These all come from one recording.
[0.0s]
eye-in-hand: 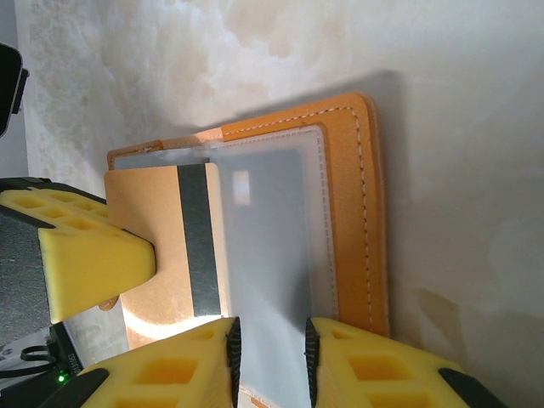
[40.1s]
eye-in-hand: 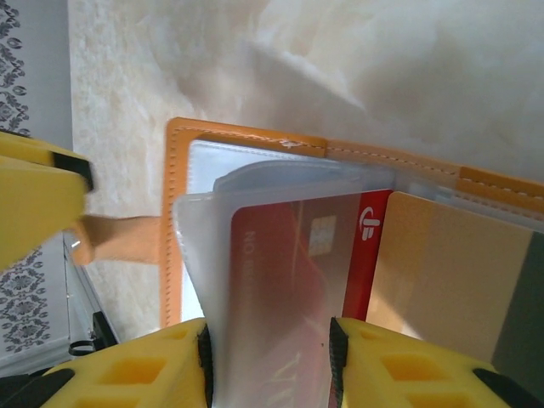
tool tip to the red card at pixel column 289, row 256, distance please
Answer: around 2.6 cm
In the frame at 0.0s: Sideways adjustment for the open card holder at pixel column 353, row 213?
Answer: right: 1.9 cm
